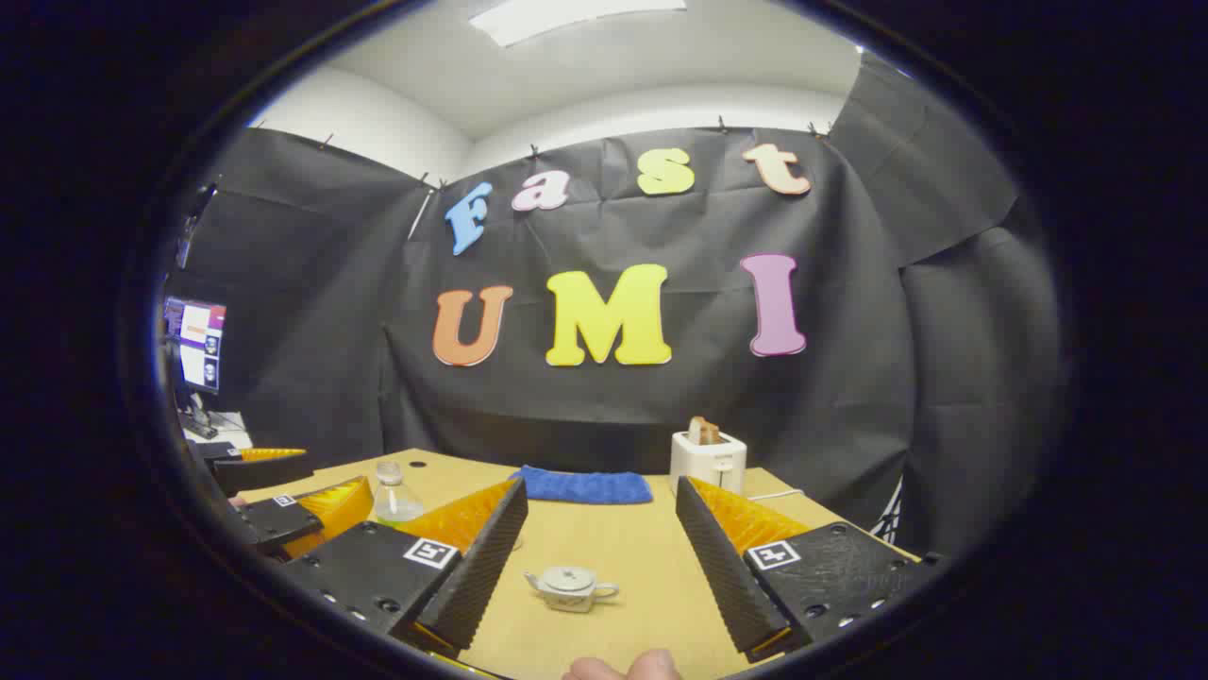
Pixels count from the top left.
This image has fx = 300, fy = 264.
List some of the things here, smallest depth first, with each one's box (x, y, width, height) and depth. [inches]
clear plastic bottle: [375, 461, 49, 66], 8.4 in
white toaster: [669, 432, 78, 64], 19.9 in
blue towel: [509, 466, 143, 38], 25.9 in
purple letter: [740, 254, 66, 102], 26.9 in
orange letter: [743, 144, 68, 51], 32.1 in
yellow letter: [546, 264, 126, 102], 33.4 in
orange letter: [433, 285, 80, 81], 37.8 in
yellow letter: [637, 148, 58, 47], 37.9 in
pink letter: [512, 171, 58, 41], 42.1 in
blue letter: [445, 182, 48, 74], 44.7 in

